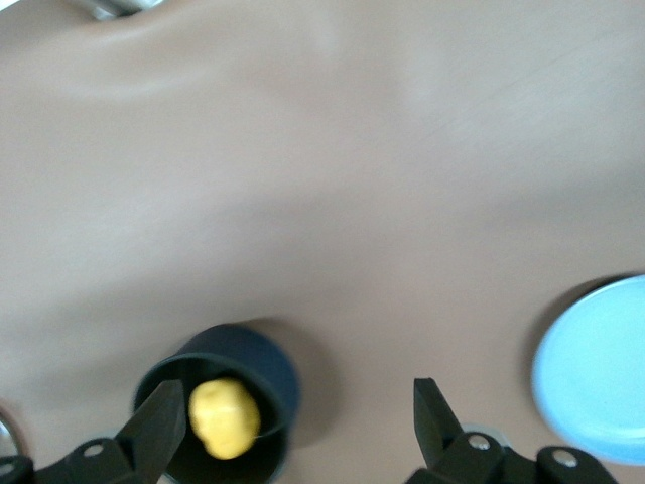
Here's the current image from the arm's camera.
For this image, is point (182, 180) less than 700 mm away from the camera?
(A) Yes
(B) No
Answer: (A) Yes
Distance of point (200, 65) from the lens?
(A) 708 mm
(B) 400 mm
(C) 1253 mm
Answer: (B) 400 mm
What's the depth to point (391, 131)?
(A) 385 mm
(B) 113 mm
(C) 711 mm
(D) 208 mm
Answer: (A) 385 mm
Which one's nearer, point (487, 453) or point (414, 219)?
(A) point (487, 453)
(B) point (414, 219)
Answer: (A) point (487, 453)
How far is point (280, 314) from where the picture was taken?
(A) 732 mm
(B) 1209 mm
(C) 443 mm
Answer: (C) 443 mm
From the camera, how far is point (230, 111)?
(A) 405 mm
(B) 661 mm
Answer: (A) 405 mm
